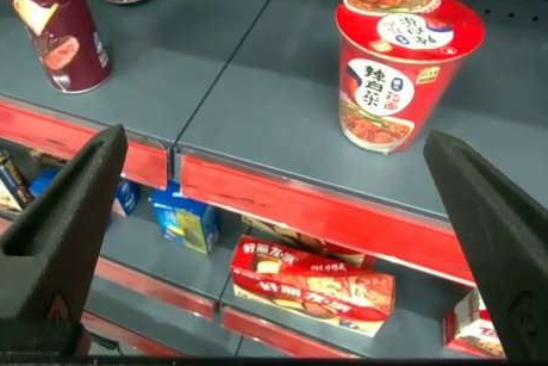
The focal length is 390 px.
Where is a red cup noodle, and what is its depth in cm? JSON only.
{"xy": [409, 68], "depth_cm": 25.7}
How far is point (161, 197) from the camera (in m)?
0.656
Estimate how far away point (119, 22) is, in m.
0.487
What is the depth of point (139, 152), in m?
0.364
